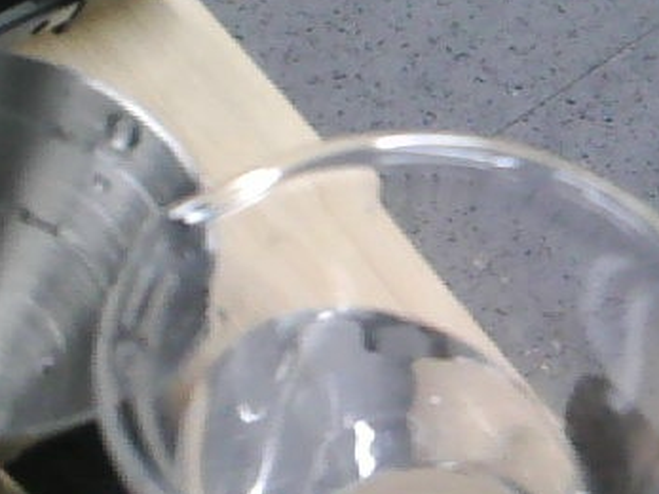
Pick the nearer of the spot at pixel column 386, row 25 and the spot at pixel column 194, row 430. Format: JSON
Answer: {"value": "spot at pixel column 194, row 430"}
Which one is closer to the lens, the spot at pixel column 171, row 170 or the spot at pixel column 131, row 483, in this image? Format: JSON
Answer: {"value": "spot at pixel column 131, row 483"}
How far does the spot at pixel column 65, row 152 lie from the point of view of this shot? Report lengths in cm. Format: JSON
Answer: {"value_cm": 11.4}
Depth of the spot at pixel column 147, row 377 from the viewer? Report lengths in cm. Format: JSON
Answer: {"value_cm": 8.8}
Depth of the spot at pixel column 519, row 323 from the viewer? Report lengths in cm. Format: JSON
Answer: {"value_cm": 9.2}
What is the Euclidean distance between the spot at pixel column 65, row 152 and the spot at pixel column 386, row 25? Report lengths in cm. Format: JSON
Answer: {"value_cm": 22.7}
